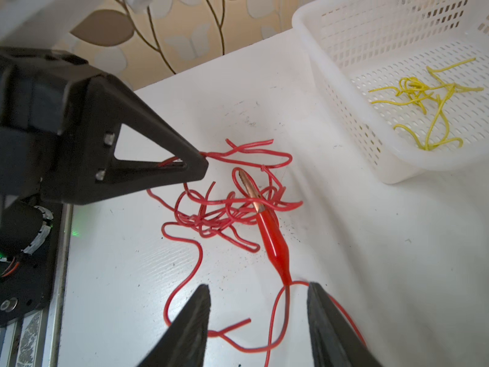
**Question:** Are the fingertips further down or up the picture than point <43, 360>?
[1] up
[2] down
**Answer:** 1

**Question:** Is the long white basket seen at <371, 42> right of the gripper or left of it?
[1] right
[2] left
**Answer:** 1

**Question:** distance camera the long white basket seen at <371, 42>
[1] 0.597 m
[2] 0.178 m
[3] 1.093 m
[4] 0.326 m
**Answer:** 4

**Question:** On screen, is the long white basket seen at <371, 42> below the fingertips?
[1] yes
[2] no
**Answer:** 2

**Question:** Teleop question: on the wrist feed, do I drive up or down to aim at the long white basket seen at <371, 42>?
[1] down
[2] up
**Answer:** 2

